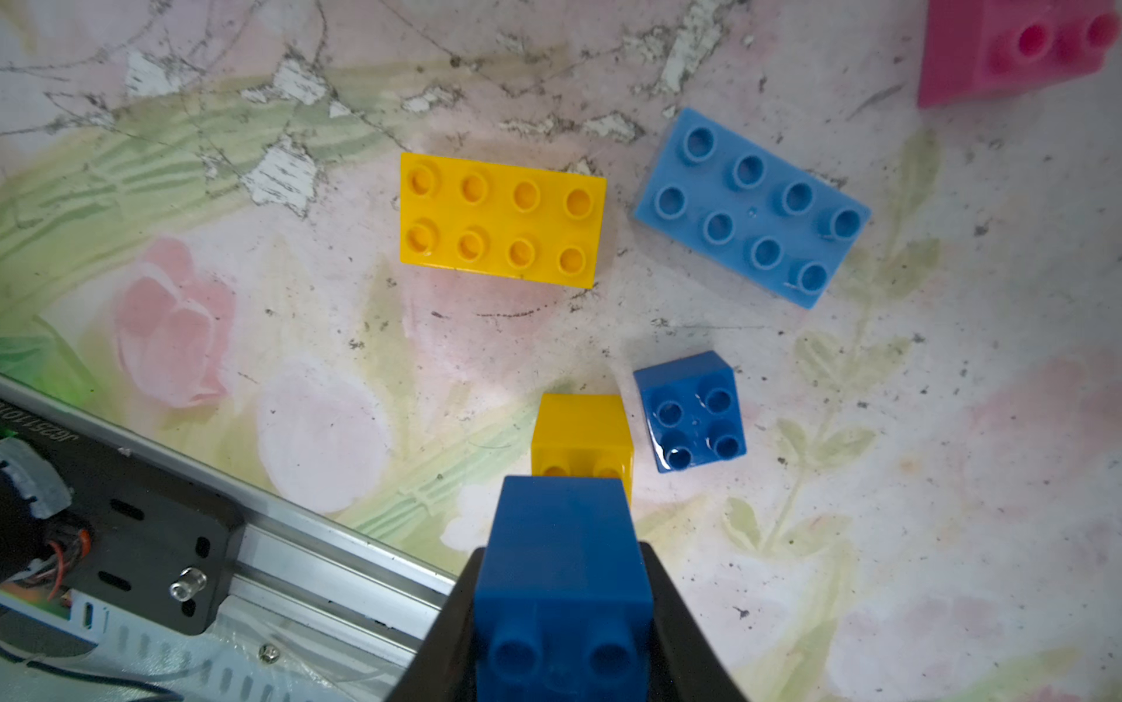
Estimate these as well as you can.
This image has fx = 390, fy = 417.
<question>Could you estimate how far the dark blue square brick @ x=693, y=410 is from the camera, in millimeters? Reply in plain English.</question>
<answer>From the viewpoint of this photo, the dark blue square brick @ x=693, y=410 is 135 mm away.</answer>
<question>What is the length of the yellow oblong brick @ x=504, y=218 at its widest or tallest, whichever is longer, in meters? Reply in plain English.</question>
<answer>The overall length of the yellow oblong brick @ x=504, y=218 works out to 0.063 m.</answer>
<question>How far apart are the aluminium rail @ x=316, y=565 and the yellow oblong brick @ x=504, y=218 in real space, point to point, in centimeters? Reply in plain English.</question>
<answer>The vector from the aluminium rail @ x=316, y=565 to the yellow oblong brick @ x=504, y=218 has a length of 17.8 cm.</answer>
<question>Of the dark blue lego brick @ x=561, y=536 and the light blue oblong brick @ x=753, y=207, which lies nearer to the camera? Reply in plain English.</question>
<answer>Looking at the dark blue lego brick @ x=561, y=536 and the light blue oblong brick @ x=753, y=207, the camera sits closer to the dark blue lego brick.</answer>
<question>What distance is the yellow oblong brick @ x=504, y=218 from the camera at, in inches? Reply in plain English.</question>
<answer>The camera is separated from the yellow oblong brick @ x=504, y=218 by 4.8 in.</answer>
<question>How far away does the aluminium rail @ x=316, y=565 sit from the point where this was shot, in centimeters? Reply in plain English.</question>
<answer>Along the camera's viewing axis, the aluminium rail @ x=316, y=565 is 18.6 cm out.</answer>
